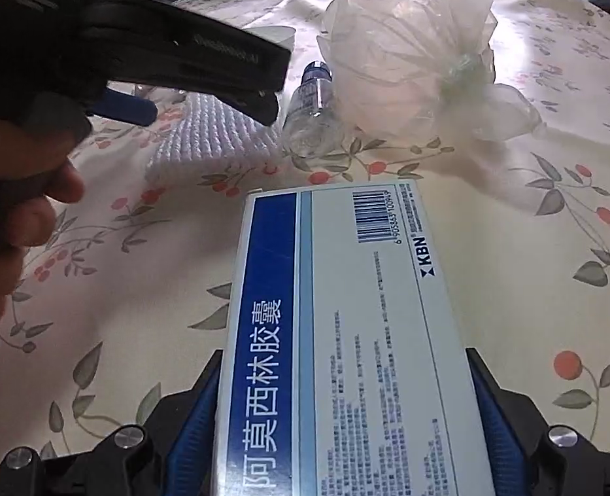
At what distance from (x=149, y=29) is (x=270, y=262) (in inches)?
3.46

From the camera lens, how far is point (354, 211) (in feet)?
0.459

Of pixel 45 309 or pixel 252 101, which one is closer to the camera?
pixel 45 309

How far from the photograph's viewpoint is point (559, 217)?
15.2 centimetres

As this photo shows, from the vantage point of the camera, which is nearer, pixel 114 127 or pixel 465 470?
pixel 465 470

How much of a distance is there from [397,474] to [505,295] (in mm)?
81

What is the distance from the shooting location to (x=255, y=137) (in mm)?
212

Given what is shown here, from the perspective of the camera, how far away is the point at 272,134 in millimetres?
216

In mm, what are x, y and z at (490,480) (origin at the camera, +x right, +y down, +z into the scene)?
(39, 50, 70)

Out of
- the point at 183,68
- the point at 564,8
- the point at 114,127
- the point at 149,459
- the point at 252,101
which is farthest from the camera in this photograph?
the point at 564,8

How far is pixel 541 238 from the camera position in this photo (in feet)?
0.475

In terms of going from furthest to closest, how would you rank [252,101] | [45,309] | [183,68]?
[252,101]
[45,309]
[183,68]

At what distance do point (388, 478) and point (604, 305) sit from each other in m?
0.107

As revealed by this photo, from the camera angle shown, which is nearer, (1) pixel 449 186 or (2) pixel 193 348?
(2) pixel 193 348

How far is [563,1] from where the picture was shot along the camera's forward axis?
457mm

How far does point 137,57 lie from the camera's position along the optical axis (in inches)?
4.58

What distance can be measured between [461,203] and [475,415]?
4.11 inches

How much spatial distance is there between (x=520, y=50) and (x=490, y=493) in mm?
382

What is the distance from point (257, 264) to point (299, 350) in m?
0.035

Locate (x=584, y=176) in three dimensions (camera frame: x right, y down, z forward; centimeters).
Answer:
(14.5, -3.9, 17.1)

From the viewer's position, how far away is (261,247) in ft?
0.434

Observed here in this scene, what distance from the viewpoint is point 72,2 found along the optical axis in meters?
0.093

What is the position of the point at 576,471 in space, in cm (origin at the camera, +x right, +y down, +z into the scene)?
(5.1, 4.3, 5.5)
